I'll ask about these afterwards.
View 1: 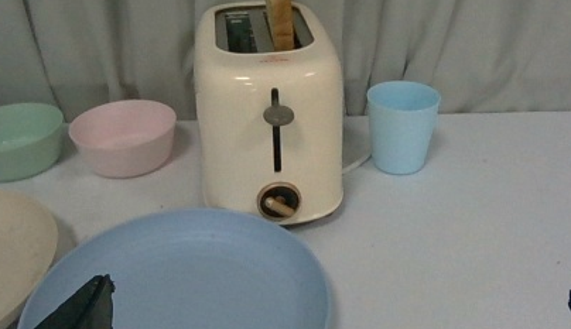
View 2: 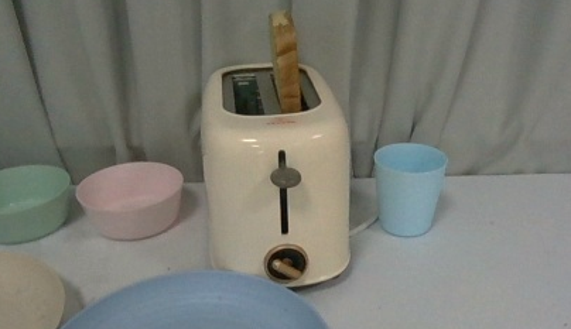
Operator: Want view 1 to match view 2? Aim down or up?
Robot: up
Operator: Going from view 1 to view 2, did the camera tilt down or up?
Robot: up
